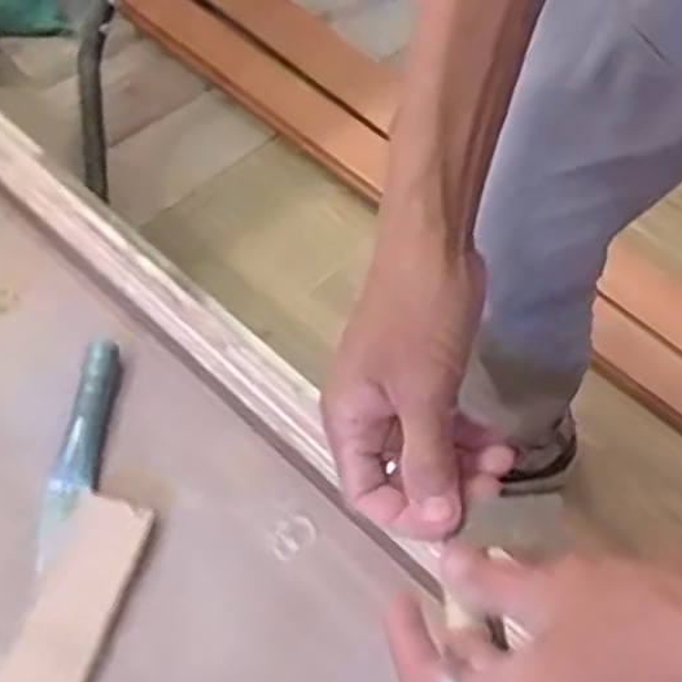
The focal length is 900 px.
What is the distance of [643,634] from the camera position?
289 mm

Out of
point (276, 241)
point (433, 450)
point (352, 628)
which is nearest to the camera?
point (433, 450)

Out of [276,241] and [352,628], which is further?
[276,241]

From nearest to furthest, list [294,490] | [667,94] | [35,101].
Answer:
[667,94]
[294,490]
[35,101]

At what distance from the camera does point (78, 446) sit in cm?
71.1

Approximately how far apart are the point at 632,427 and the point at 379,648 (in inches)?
24.03

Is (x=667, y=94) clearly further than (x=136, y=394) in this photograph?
No

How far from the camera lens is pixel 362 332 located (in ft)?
1.261

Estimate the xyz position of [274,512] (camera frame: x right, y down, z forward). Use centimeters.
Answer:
(-5.0, 13.0, 68.2)

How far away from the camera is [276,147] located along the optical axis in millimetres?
1413

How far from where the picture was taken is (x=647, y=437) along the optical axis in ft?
3.593

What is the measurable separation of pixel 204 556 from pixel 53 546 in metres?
0.109

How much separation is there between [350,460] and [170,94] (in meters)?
1.204

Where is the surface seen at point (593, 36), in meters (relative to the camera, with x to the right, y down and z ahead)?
(0.147, -0.177, 0.526)

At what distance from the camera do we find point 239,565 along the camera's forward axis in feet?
2.164

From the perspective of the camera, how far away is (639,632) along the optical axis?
0.290 m

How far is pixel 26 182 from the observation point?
34.00 inches

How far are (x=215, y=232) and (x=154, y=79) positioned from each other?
0.313m

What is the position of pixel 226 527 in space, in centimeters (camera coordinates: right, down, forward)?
(-8.6, 14.0, 68.0)

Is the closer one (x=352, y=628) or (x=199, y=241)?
(x=352, y=628)

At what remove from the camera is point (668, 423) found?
3.646ft

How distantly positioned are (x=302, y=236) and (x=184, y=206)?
0.660ft

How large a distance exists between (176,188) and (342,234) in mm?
282
